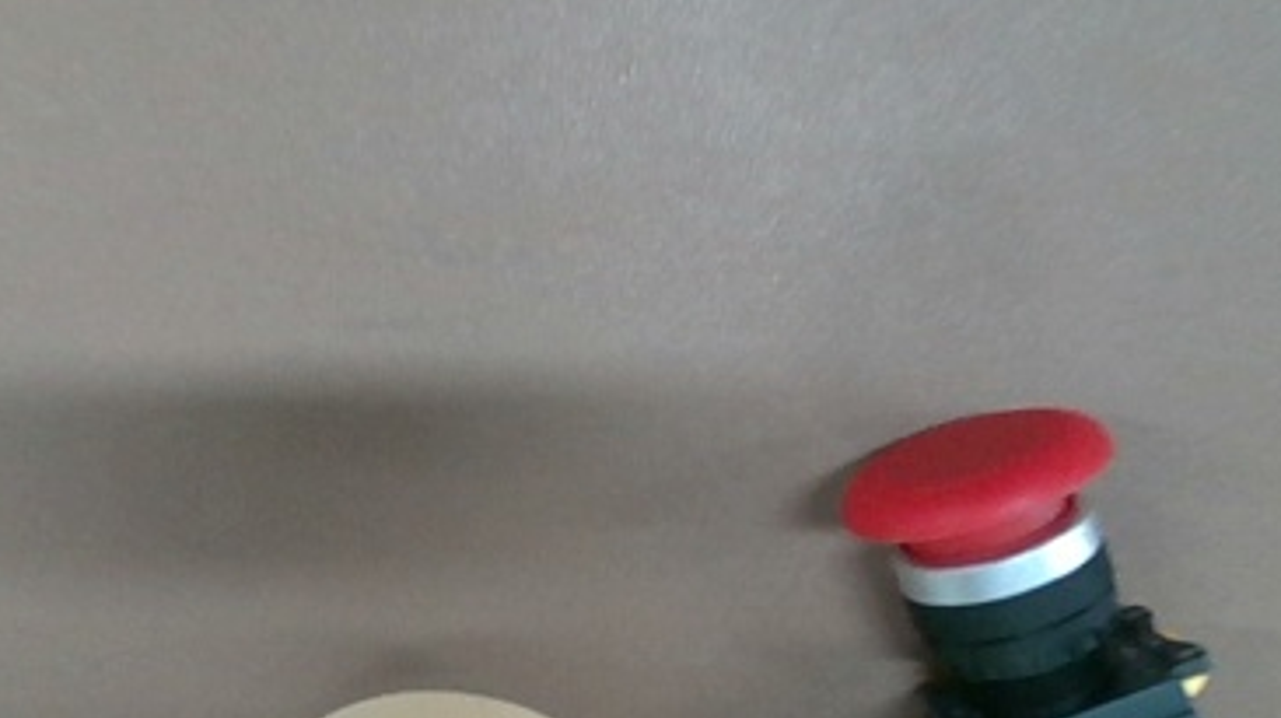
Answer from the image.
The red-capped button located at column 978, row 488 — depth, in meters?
It's about 0.181 meters away.
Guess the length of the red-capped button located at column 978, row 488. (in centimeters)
That's around 3.6 centimeters.
